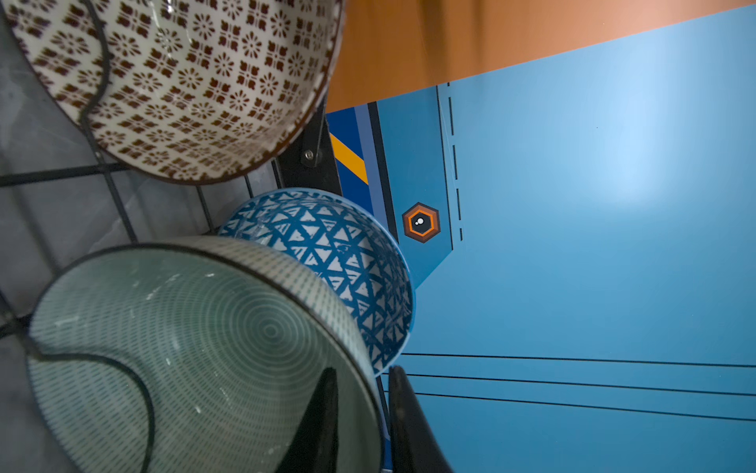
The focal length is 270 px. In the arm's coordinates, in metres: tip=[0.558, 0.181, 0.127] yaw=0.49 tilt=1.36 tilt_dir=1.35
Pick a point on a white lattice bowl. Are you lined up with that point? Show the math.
White lattice bowl: at (184, 82)
Spot straight below the gripper: (185, 373)
Error right in the image ≈ -0.037 m
Error up in the image ≈ 0.120 m
Image right, in the arm's axes = (cos(yaw), sin(yaw)) = (cos(0.49), sin(0.49)) = (0.882, 0.471)
Image up, in the arm's axes = (-sin(yaw), cos(yaw)) = (-0.471, 0.882)
Move = error right · image right + error up · image up = -0.037 · (0.882, 0.471) + 0.120 · (-0.471, 0.882) = (-0.089, 0.088) m
New position = tip + move = (0.558, 0.181) + (-0.089, 0.088) = (0.469, 0.269) m
Distance to move = √((-0.089)² + 0.088²) = 0.125 m
Lined up (within 0.02 m)? 0.125 ≥ 0.02, so no
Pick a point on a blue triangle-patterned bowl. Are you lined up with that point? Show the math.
Blue triangle-patterned bowl: at (340, 245)
Spot straight below the gripper: (185, 373)
Error right in the image ≈ 0.062 m
Error up in the image ≈ 0.070 m
Image right, in the arm's axes = (cos(yaw), sin(yaw)) = (cos(0.49), sin(0.49)) = (0.882, 0.471)
Image up, in the arm's axes = (-sin(yaw), cos(yaw)) = (-0.471, 0.882)
Move = error right · image right + error up · image up = 0.062 · (0.882, 0.471) + 0.070 · (-0.471, 0.882) = (0.022, 0.091) m
New position = tip + move = (0.558, 0.181) + (0.022, 0.091) = (0.580, 0.272) m
Distance to move = √(0.022² + 0.091²) = 0.094 m
Lined up (within 0.02 m)? 0.094 ≥ 0.02, so no
